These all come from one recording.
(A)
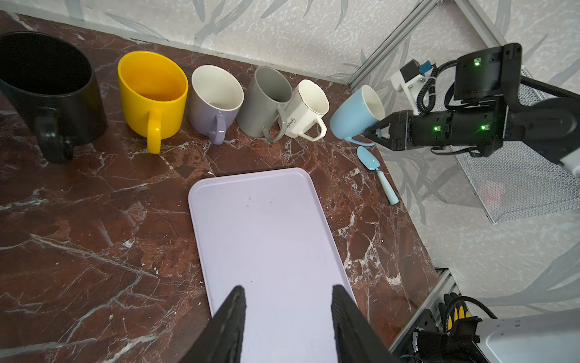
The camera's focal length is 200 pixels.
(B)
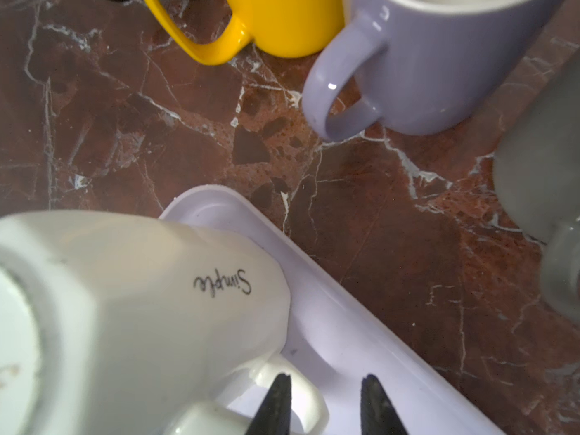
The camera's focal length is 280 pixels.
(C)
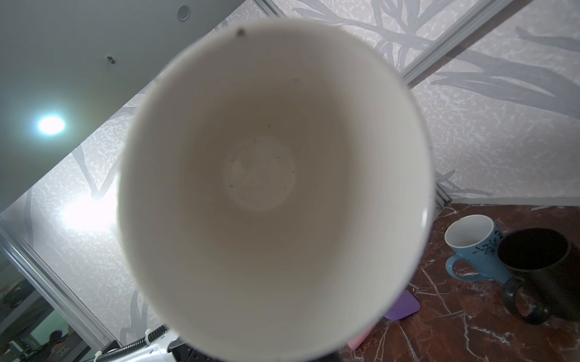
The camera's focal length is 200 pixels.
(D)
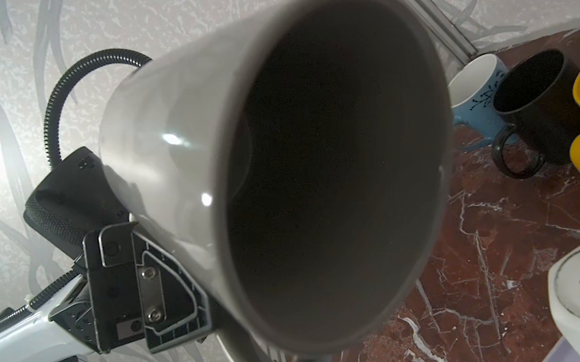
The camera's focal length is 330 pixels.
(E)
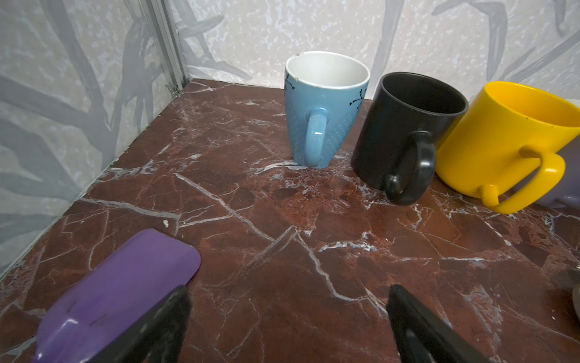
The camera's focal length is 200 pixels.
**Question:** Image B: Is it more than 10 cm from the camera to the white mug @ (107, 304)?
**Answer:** no

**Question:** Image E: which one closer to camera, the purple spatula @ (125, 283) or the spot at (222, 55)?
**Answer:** the purple spatula @ (125, 283)

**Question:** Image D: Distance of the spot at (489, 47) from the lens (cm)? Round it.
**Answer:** ~70 cm

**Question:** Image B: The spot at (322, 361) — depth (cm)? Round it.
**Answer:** ~15 cm

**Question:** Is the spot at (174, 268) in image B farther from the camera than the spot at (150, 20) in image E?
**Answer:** no

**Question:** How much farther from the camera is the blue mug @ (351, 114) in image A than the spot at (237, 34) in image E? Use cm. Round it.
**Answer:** 7 cm

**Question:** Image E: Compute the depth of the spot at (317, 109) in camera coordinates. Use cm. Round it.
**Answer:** ~18 cm

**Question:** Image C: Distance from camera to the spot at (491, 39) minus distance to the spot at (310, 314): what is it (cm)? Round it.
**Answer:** ~28 cm

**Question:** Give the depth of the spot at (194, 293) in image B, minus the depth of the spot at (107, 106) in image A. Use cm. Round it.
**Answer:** -24 cm

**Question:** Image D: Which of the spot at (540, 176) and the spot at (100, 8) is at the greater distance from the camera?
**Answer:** the spot at (100, 8)

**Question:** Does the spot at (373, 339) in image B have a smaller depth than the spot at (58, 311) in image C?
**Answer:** yes

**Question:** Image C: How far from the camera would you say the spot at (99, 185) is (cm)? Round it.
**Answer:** ~62 cm

